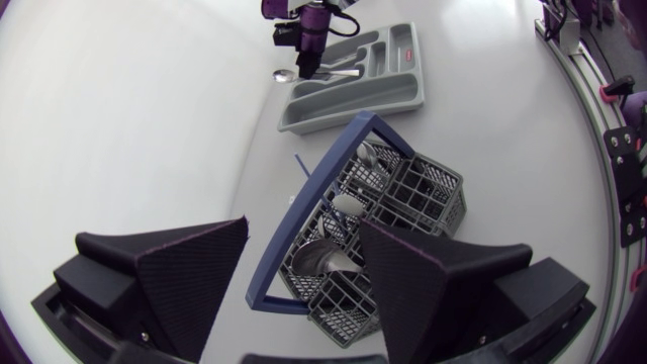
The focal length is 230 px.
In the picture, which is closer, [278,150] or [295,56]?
[278,150]

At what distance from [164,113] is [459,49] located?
2.546 ft

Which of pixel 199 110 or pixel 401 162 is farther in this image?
pixel 199 110

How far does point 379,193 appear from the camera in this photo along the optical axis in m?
0.248

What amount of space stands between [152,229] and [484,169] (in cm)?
73.7

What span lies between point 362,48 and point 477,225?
46.8 centimetres

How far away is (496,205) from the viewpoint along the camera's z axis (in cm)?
24.0

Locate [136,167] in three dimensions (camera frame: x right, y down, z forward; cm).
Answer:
(-47.2, 0.6, 47.8)

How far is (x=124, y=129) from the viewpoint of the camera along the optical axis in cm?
45.7

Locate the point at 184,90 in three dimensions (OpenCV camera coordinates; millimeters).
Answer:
(-406, -234, 610)

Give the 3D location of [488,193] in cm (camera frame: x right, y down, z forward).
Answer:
(24.8, 4.1, 25.5)

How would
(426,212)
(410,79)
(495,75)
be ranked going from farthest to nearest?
(410,79) → (495,75) → (426,212)

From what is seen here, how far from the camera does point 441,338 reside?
3.3 centimetres

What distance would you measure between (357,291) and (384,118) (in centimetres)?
33.3

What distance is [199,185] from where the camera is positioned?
620 millimetres

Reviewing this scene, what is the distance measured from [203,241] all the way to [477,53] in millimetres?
526

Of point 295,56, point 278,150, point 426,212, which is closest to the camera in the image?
point 426,212

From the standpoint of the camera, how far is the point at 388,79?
0.428 m

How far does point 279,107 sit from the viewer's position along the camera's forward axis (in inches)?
29.38

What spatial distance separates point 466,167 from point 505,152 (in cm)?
7.2

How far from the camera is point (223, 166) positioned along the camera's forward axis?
69.4 centimetres

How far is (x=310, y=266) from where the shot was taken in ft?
0.631

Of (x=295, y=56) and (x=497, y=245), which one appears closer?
(x=497, y=245)
